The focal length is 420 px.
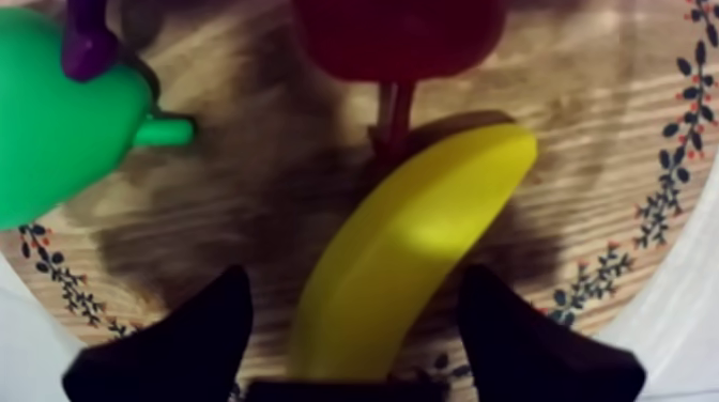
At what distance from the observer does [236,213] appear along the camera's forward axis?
0.129m

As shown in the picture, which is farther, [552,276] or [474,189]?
[552,276]

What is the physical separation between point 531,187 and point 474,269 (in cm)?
3.3

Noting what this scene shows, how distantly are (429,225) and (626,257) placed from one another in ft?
0.288

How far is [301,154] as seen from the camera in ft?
0.402

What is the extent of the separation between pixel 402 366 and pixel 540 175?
0.276 feet

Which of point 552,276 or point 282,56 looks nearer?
point 282,56

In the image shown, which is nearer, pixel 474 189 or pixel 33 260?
pixel 474 189

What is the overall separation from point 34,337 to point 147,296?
9.8cm

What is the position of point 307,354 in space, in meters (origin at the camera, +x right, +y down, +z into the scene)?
(-0.017, 0.041, 0.106)

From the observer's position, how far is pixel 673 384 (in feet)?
0.609

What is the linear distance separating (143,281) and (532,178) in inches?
5.54

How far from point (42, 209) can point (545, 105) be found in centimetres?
15.2

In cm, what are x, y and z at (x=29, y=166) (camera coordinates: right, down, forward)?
(-8.5, -0.9, 7.7)

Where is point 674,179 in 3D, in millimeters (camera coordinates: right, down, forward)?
(109, -8, 120)

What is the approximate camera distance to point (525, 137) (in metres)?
0.105

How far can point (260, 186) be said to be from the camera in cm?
12.6

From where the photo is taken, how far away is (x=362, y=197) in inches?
5.04

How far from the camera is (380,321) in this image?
10.2 centimetres

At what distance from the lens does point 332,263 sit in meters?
0.107

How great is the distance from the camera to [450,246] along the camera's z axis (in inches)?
3.95
